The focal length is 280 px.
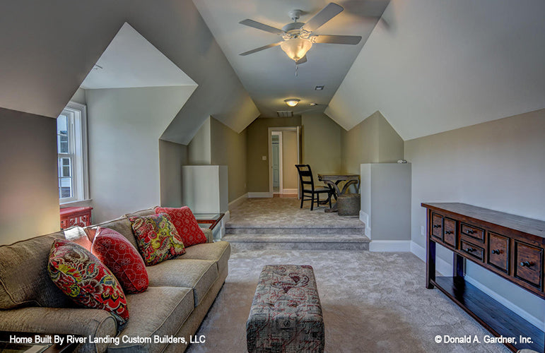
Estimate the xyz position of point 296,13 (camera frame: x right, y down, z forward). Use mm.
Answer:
(223, -1514, 2586)

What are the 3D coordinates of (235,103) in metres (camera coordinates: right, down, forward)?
(-0.72, -1.41, 5.34)

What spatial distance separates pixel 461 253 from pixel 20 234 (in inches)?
130

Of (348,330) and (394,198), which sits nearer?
(348,330)

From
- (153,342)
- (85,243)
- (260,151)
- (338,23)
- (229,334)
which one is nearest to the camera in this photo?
(153,342)

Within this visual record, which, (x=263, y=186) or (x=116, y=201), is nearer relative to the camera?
(x=116, y=201)

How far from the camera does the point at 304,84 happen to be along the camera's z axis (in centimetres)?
491

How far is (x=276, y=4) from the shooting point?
8.09 feet

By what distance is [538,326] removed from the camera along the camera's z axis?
206cm

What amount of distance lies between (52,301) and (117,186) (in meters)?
2.59

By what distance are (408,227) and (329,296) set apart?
2.10m

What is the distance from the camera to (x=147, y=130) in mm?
3762

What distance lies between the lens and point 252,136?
27.8 feet

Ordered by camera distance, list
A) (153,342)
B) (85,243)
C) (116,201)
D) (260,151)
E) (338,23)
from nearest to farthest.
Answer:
(153,342) → (85,243) → (338,23) → (116,201) → (260,151)

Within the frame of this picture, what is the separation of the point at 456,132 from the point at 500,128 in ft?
2.01

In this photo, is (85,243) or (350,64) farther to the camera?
(350,64)

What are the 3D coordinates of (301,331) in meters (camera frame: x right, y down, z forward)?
(0.16, 0.86, 1.55)

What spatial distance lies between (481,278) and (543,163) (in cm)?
123

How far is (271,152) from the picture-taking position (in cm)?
850

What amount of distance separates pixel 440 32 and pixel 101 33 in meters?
2.56

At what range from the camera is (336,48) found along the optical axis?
3414 mm

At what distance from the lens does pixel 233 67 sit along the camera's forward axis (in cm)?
408

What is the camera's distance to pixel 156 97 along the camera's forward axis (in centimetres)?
364
